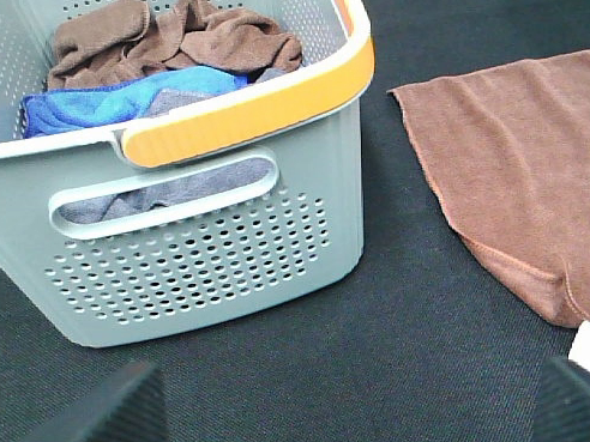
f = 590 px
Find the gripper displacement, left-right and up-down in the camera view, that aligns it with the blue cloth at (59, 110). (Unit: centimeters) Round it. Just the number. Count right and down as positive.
[-23, +0]
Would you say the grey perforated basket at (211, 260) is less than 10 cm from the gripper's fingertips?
No.
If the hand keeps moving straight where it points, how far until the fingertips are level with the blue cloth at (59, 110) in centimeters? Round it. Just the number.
39
